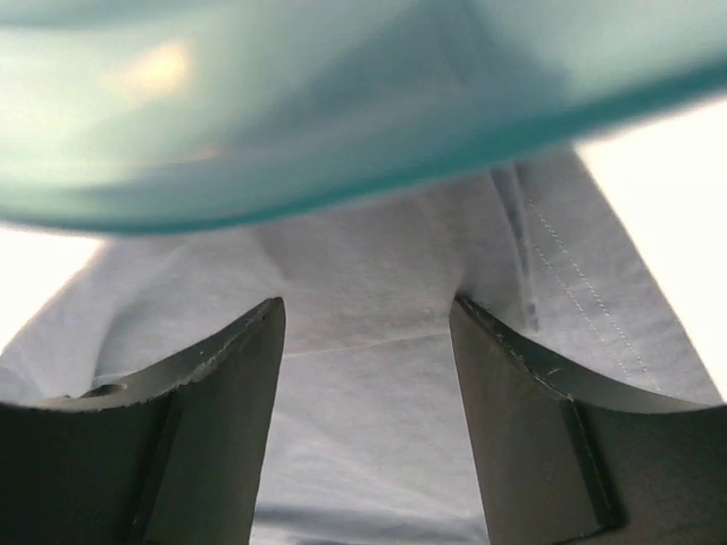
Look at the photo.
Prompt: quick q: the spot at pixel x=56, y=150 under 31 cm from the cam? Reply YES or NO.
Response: YES

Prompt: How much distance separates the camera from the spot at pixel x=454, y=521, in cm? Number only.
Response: 28.1

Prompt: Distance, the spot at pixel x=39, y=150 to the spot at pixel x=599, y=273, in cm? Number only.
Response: 21.0

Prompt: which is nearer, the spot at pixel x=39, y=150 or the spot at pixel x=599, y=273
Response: spot at pixel x=599, y=273

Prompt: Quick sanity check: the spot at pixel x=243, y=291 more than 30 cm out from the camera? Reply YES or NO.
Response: NO

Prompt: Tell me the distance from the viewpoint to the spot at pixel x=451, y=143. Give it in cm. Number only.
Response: 13.2

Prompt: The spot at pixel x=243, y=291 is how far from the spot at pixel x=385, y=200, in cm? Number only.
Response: 7.7

